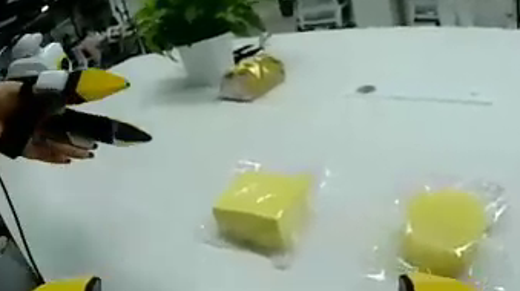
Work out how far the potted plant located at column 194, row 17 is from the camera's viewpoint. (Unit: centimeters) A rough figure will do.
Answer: 73 cm
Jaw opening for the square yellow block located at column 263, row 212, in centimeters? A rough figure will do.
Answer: 10 cm
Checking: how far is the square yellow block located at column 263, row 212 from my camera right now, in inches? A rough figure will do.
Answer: 12 in
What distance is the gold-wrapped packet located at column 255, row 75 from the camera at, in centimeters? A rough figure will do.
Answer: 69 cm
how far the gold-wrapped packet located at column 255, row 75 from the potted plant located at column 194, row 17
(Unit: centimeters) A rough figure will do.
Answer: 21 cm
